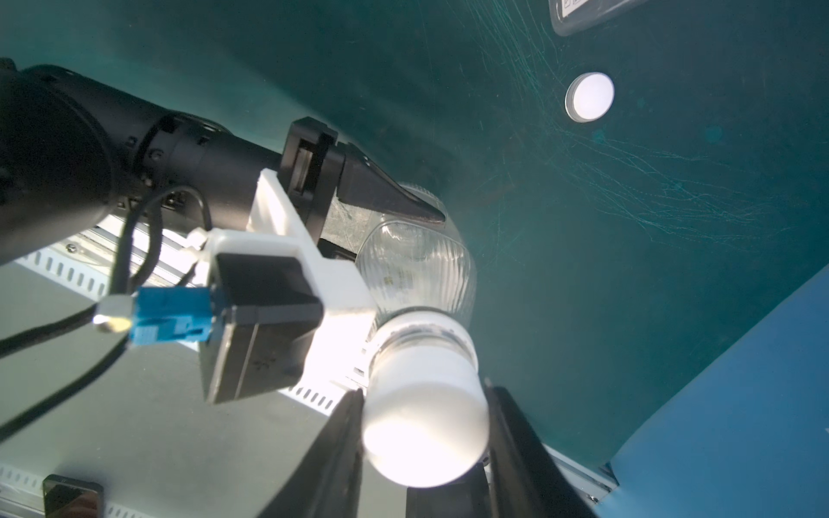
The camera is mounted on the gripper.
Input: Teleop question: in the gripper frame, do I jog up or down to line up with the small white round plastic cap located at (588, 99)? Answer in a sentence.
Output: For pointing at the small white round plastic cap located at (588, 99), the required vertical shift in the tool frame is up.
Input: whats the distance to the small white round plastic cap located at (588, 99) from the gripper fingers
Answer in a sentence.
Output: The small white round plastic cap located at (588, 99) sits 29.9cm from the gripper's fingertips.
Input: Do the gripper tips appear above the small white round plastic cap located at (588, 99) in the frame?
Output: No.
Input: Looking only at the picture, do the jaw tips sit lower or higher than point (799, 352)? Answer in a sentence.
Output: In the picture, the jaw tips appear lower than point (799, 352).
